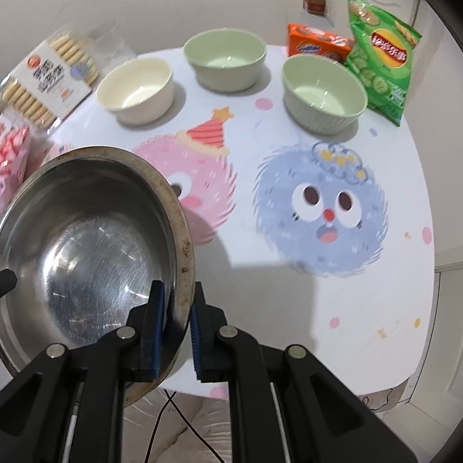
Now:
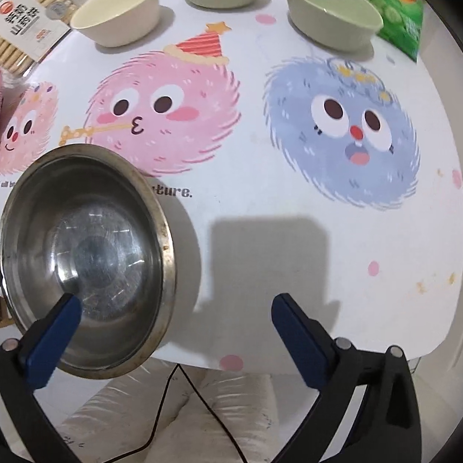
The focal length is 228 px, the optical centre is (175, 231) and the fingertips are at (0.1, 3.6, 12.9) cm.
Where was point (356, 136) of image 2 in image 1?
[328, 218]
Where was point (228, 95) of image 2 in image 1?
[226, 186]
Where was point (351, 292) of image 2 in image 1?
[315, 340]
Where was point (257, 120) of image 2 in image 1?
[247, 210]
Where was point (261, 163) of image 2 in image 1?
[247, 246]
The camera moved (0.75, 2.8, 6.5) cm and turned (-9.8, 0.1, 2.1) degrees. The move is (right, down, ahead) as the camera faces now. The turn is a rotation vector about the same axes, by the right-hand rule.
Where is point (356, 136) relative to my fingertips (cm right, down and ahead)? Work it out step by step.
Same point in image 1: (328, 218)
Lens distortion: too large to triangulate
Depth: about 14.2 cm
Right of the camera: about 16.3 cm
Down from the camera: about -8.4 cm
From the fingertips = (right, down, depth) - fingertips = (16.3, -8.4, 14.2) - (0.1, 3.6, 12.9) = (16.2, -12.0, 1.3) cm
Is that point where the fingertips would close? no
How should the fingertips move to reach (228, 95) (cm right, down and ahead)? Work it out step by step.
Same point in image 1: (226, 186)
Lens distortion: too large to triangulate
Depth: about 17.6 cm
Right of the camera: about 4.8 cm
Down from the camera: about -12.3 cm
From the fingertips = (right, down, depth) - fingertips = (4.8, -12.3, 17.6) - (0.1, 3.6, 12.9) = (4.7, -15.9, 4.7) cm
Is that point where the fingertips would close? no
